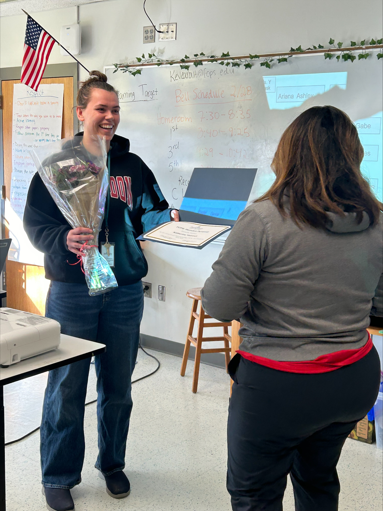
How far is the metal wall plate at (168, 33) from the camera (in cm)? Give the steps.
Edges: (167, 22), (167, 40)
Physical size ~ 13.3 cm
Apparent size = 40 - 22 = 18 px
Focal length ~ 470 px
Distance from the camera = focal length * physical size / apparent size = 470 * 13.3 / 18 = 347.3 cm
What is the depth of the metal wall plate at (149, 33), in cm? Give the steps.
Edges: (149, 25), (149, 42)
Physical size ~ 13.2 cm
Apparent size = 42 - 25 = 17 px
Distance from the camera = focal length * physical size / apparent size = 470 * 13.2 / 17 = 364.9 cm
